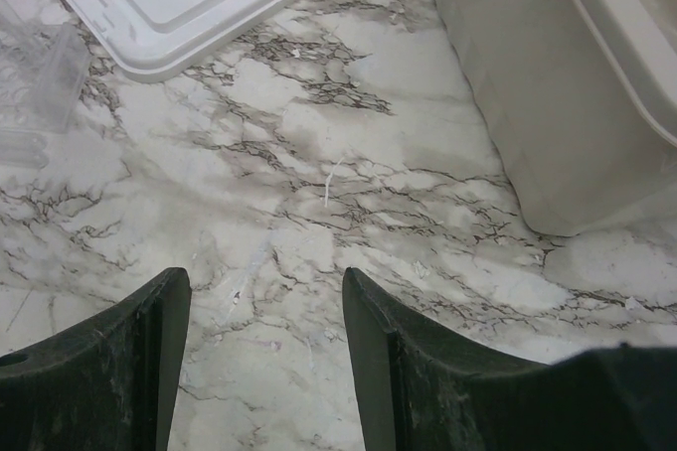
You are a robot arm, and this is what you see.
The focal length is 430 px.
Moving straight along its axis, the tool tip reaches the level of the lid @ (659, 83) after 0.045 metres.
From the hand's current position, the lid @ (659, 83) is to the right.
